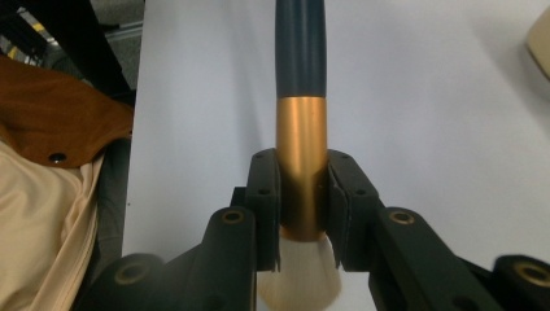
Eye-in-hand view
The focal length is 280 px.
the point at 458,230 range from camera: 0.174 m
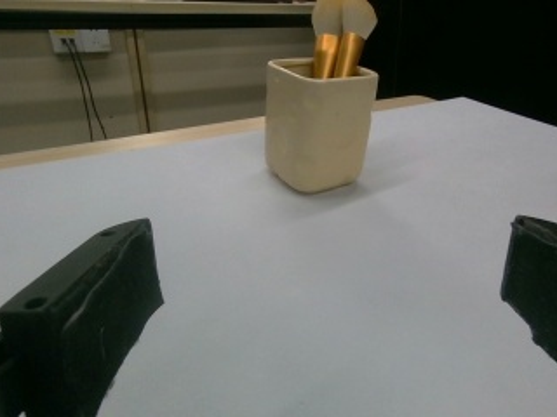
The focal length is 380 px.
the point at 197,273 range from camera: 0.262 m
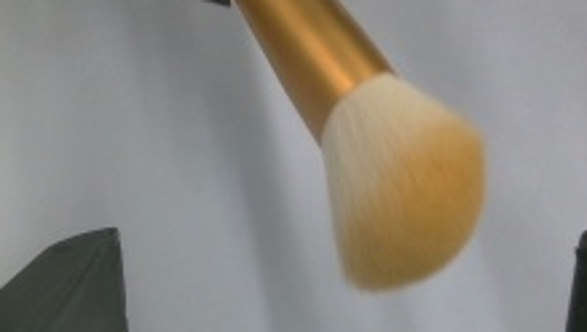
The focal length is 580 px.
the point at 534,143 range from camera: 0.195 m
